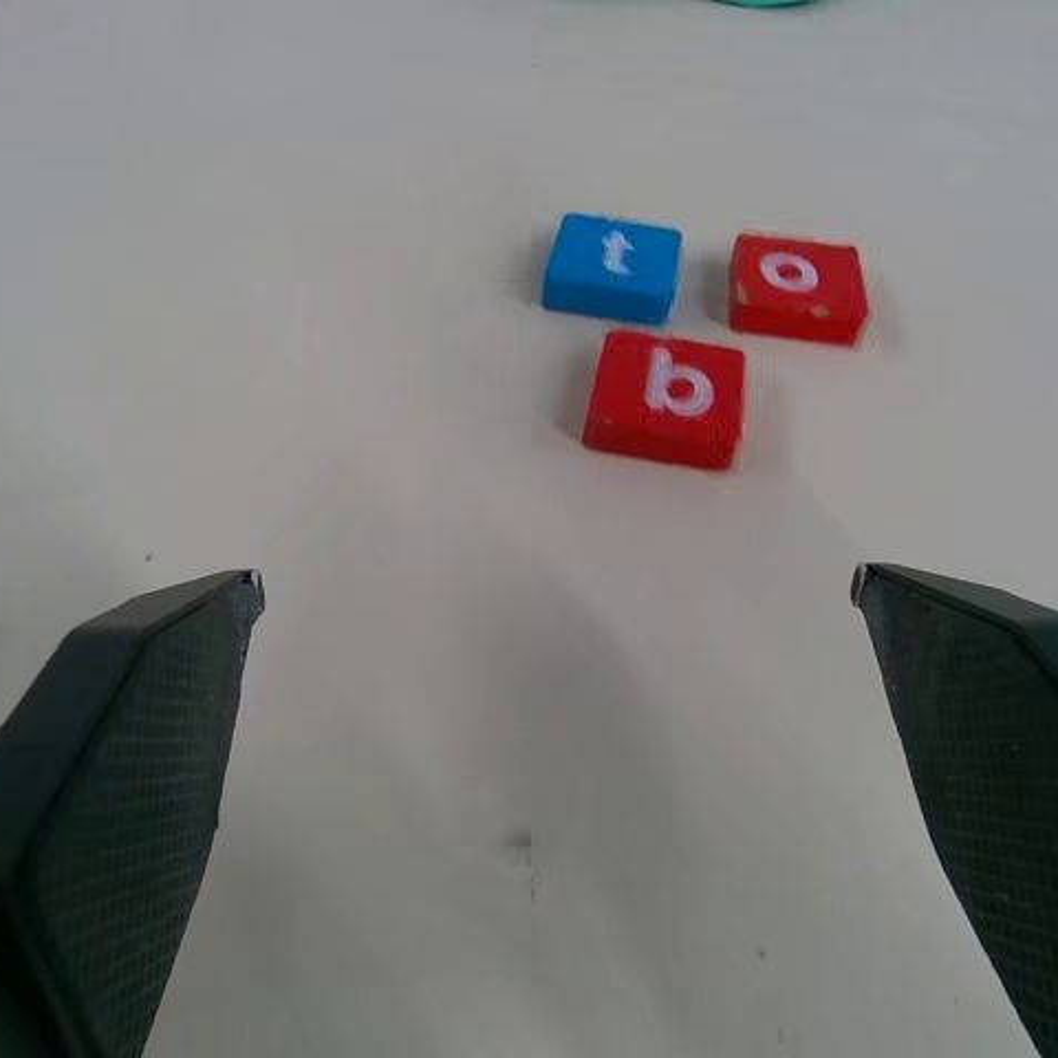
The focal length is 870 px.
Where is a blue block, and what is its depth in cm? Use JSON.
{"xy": [611, 270], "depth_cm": 20.2}
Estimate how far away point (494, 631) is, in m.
0.15
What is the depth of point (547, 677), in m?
0.15
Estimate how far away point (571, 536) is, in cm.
16.8
